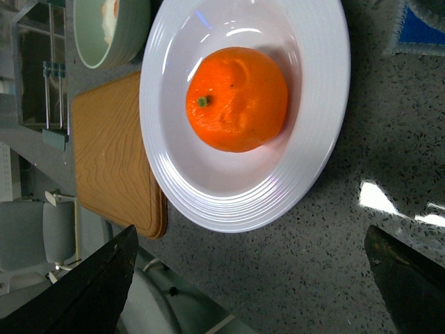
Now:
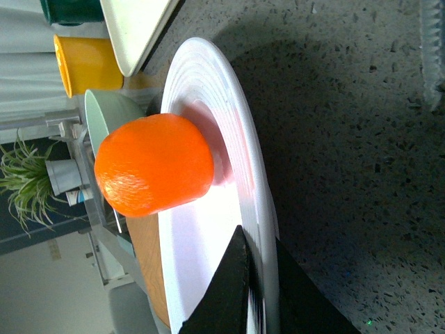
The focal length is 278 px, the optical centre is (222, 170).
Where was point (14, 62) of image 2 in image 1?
out of view
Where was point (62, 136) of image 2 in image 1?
out of view
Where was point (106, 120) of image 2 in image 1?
out of view
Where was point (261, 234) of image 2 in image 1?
moved
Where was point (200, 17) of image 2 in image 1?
out of view
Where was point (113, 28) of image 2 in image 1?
out of view
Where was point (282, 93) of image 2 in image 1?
out of view
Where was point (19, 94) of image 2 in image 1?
out of view
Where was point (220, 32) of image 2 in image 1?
out of view
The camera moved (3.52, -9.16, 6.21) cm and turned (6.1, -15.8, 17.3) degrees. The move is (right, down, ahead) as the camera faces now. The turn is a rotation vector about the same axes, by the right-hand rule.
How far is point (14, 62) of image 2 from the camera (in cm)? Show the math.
Match in image 1: out of view, so can't triangulate
Depth by eye ≈ 71.3 cm
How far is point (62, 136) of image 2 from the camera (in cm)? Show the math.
Match in image 1: out of view, so can't triangulate
Depth by eye ≈ 81.7 cm
